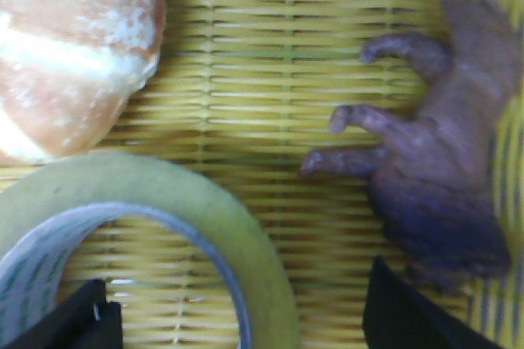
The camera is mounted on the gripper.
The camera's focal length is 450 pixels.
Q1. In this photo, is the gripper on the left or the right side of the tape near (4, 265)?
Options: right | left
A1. right

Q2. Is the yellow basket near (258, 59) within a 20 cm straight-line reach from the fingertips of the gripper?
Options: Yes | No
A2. Yes

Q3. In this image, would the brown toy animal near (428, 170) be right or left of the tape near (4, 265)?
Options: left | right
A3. right

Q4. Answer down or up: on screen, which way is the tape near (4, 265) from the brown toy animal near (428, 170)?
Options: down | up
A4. down

